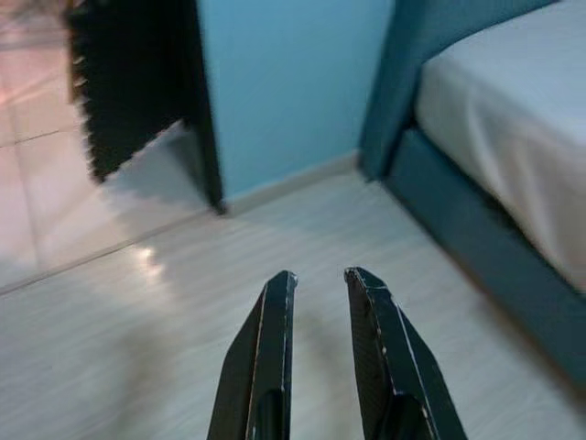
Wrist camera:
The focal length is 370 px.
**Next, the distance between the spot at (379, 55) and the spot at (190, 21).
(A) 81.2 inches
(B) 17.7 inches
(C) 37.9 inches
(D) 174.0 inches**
(B) 17.7 inches

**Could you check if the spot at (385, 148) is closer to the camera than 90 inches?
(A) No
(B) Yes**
(B) Yes

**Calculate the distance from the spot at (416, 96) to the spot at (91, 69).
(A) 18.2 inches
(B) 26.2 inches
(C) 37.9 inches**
(B) 26.2 inches

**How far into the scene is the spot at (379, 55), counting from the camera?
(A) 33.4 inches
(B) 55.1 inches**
(A) 33.4 inches

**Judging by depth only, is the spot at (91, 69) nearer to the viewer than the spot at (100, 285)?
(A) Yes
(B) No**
(A) Yes

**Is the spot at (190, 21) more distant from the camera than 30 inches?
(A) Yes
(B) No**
(B) No

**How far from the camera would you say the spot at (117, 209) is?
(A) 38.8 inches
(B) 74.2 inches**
(A) 38.8 inches

